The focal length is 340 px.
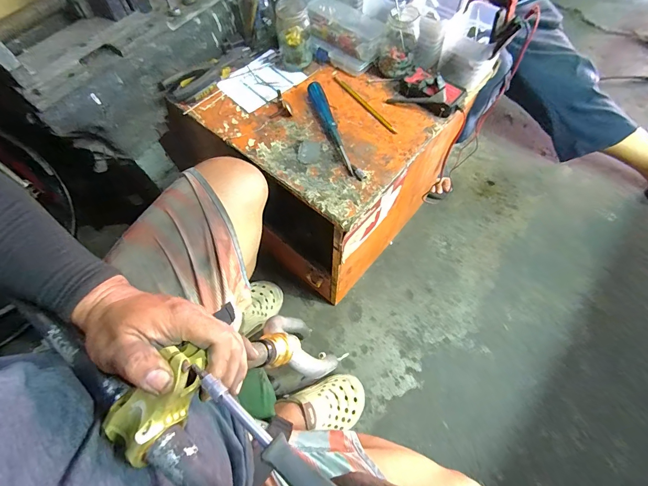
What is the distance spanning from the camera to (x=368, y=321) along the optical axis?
0.931 meters

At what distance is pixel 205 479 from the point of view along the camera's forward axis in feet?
0.831

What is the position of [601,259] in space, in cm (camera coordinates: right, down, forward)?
(81.0, 4.8, 100.2)

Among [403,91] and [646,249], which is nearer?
[403,91]

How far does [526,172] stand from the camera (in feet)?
3.768

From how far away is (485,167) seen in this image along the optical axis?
45.01 inches

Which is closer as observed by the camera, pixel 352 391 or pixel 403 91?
pixel 403 91

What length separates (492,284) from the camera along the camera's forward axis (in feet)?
3.170

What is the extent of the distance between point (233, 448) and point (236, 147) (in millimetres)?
452

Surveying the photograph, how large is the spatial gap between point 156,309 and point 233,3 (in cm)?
64.6

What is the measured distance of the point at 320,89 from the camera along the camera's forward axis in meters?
0.607

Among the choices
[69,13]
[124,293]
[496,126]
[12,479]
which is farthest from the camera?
[496,126]

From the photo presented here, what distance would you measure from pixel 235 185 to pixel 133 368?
0.965 feet

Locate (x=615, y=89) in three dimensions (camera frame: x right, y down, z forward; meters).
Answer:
(1.114, -0.588, 1.311)

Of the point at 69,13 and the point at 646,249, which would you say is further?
the point at 646,249

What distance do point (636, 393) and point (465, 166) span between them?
2.444 ft

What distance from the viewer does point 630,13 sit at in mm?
1449

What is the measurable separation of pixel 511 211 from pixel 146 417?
1.116 m

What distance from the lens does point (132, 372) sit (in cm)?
24.9

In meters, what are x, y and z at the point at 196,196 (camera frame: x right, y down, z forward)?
(-0.174, -0.064, 0.469)

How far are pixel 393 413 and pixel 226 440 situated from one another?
1.805 feet

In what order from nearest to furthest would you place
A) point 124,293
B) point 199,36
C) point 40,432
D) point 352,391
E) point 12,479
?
point 12,479
point 40,432
point 124,293
point 199,36
point 352,391

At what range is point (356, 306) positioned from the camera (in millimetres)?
951
